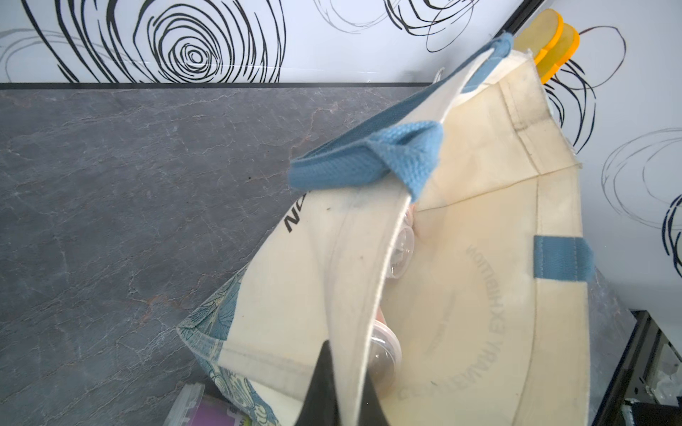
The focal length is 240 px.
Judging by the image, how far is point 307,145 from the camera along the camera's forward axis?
413 millimetres

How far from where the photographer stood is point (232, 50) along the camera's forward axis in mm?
403

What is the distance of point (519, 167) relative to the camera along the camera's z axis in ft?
0.861

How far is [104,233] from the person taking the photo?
0.257 metres

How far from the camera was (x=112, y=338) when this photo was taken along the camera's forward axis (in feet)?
0.739

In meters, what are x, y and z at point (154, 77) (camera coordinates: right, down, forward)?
(-0.291, -0.204, 0.377)

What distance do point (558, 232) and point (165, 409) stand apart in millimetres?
397

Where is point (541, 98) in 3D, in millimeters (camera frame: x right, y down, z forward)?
(198, -107, 232)

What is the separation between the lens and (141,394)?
0.710 ft

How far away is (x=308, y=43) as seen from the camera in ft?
1.480

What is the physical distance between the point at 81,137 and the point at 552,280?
530mm

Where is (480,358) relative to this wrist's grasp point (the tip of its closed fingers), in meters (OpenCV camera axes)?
(0.126, 0.069, 0.117)

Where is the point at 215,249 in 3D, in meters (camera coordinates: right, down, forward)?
(-0.150, 0.039, 0.290)

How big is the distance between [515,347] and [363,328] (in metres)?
0.209

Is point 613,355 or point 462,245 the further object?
point 613,355

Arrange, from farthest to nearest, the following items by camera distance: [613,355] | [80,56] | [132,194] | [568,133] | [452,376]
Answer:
[568,133] → [613,355] → [80,56] → [132,194] → [452,376]

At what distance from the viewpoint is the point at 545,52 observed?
1.375 ft

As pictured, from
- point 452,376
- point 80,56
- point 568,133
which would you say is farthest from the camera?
point 568,133

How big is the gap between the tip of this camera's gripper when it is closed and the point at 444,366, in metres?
0.176

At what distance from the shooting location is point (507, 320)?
0.221m

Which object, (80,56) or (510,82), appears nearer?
(510,82)

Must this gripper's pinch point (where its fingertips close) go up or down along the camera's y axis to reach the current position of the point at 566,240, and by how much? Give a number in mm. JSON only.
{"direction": "up", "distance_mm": 28}

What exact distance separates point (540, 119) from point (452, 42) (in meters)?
0.506

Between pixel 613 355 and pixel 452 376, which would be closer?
pixel 452 376

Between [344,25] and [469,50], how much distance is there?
1.388 feet

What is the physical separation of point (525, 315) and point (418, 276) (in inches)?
4.64

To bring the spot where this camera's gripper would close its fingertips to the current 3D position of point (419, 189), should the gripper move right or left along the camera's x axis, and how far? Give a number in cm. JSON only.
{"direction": "right", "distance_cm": 2.5}
